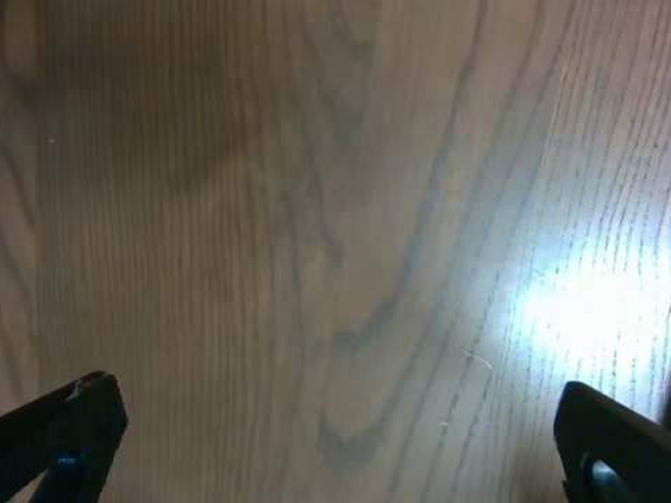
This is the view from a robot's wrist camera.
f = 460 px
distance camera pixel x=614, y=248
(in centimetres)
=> 24.6
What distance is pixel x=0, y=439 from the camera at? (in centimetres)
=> 6.4
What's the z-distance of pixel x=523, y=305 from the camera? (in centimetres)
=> 25.5
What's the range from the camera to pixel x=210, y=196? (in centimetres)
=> 25.1
